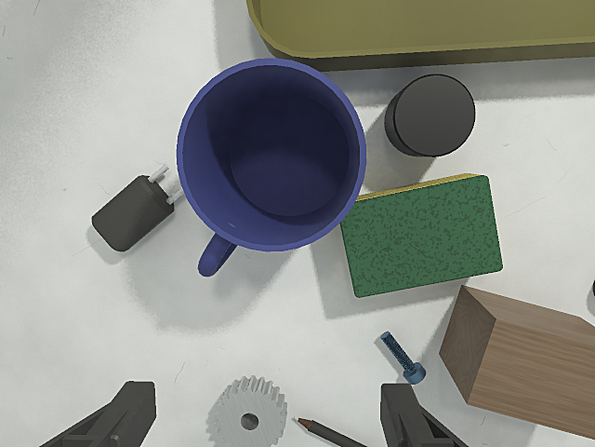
[request] distance camera the block at (x=522, y=360)
(A) 10.6cm
(B) 26.8cm
(C) 16.8cm
[reply] B
[request] The mug at (x=270, y=157) is less than 10cm from camera, true?
(A) Yes
(B) No
[reply] B
[request] Is the sponge at (x=421, y=235) in excess of 12cm from the lens?
(A) Yes
(B) No
[reply] A
[request] Hey, which is nearer the camera, the cylinder at (x=430, y=116) or the bolt at (x=404, y=360)?
(A) the cylinder
(B) the bolt
[reply] A
